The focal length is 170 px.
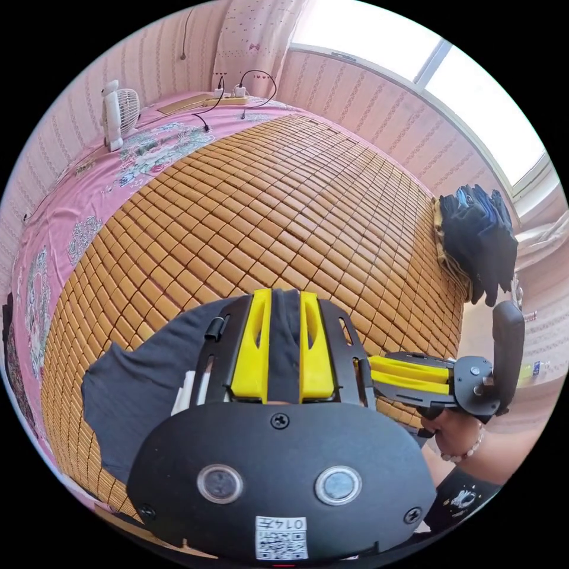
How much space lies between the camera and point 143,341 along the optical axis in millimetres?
168

